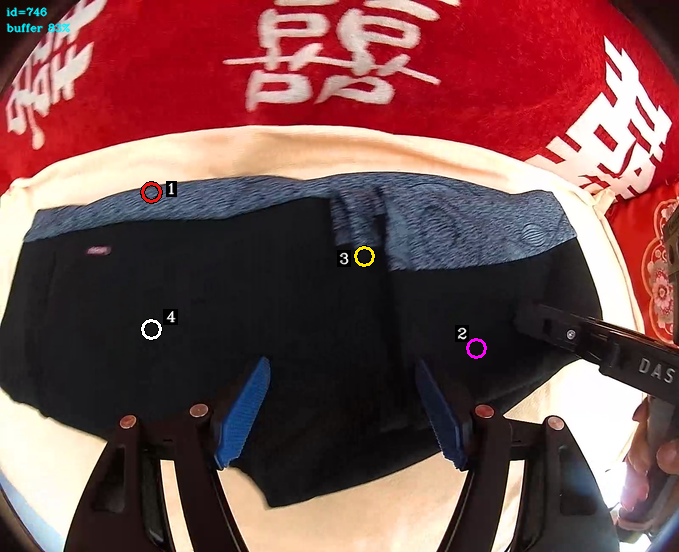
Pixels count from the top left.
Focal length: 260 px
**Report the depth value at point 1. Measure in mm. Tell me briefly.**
Close to 162 millimeters.

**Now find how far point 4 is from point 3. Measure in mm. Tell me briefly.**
It comes to 152 millimeters.

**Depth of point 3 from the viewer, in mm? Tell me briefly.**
164 millimeters from the camera.

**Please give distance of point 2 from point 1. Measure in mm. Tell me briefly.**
Straight line: 264 millimeters.

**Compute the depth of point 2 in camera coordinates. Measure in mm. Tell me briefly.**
It's about 140 millimeters away.

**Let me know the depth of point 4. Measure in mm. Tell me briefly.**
It's about 141 millimeters away.

